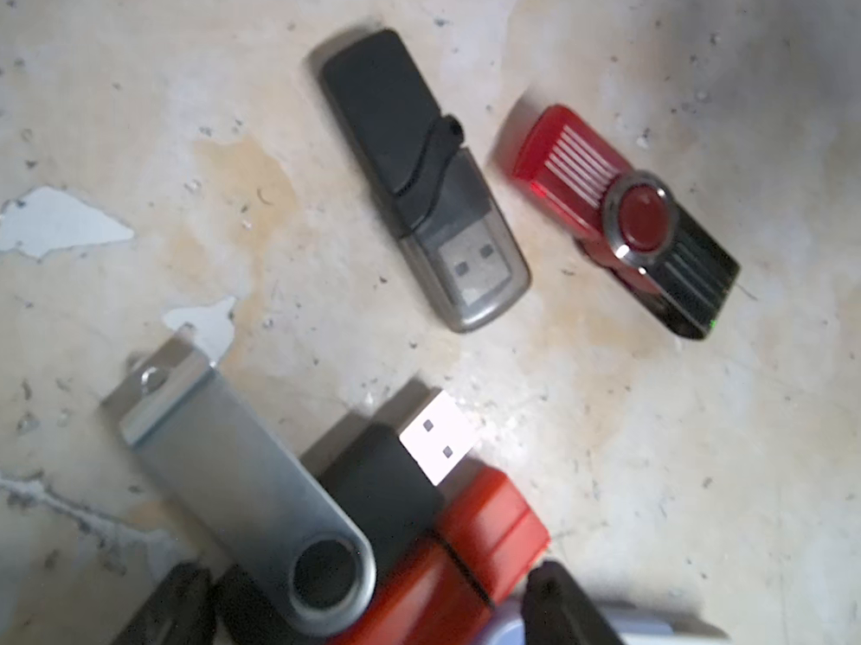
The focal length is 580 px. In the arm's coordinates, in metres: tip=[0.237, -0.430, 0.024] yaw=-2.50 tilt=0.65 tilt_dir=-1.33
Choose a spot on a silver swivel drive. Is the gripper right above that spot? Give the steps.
Silver swivel drive: at (238, 476)
Spot straight below the gripper: (382, 585)
Offset right in the image ≈ -0.023 m
Offset up in the image ≈ 0.017 m
Image right, in the arm's axes = (cos(yaw), sin(yaw)) = (cos(-2.50), sin(-2.50)) = (-0.801, -0.598)
Image up, in the arm's axes = (-sin(yaw), cos(yaw)) = (0.598, -0.801)
Move = offset right × image right + offset up × image up = -0.023 × (-0.801, -0.598) + 0.017 × (0.598, -0.801) = (0.029, 0.000) m
Target = tip + move = (0.237, -0.430) + (0.029, 0.000) = (0.266, -0.430) m
Distance to move = √(0.029² + 0.000²) = 0.029 m
Lined up (within 0.02 m)? 0.029 ≥ 0.02, so no
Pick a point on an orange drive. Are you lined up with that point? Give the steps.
Orange drive: at (411, 628)
Spot straight below the gripper: (382, 585)
Offset right in the image ≈ 0.005 m
Offset up in the image ≈ -0.006 m
Image right, in the arm's axes = (cos(yaw), sin(yaw)) = (cos(-2.50), sin(-2.50)) = (-0.801, -0.598)
Image up, in the arm's axes = (-sin(yaw), cos(yaw)) = (0.598, -0.801)
Move = offset right × image right + offset up × image up = 0.005 × (-0.801, -0.598) + (-0.006) × (0.598, -0.801) = (-0.008, 0.002) m
Target = tip + move = (0.237, -0.430) + (-0.008, 0.002) = (0.229, -0.428) m
Distance to move = √((-0.008)² + 0.002²) = 0.008 m
Lined up (within 0.02 m)? 0.008 < 0.02, so yes
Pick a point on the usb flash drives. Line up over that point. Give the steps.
Usb flash drives: at (420, 169)
Spot straight below the gripper: (382, 585)
Offset right in the image ≈ 0.007 m
Offset up in the image ≈ 0.067 m
Image right, in the arm's axes = (cos(yaw), sin(yaw)) = (cos(-2.50), sin(-2.50)) = (-0.801, -0.598)
Image up, in the arm's axes = (-sin(yaw), cos(yaw)) = (0.598, -0.801)
Move = offset right × image right + offset up × image up = 0.007 × (-0.801, -0.598) + 0.067 × (0.598, -0.801) = (0.034, -0.058) m
Target = tip + move = (0.237, -0.430) + (0.034, -0.058) = (0.271, -0.488) m
Distance to move = √(0.034² + (-0.058)²) = 0.067 m
Lined up before the move (within 0.02 m)? 0.067 ≥ 0.02, so no
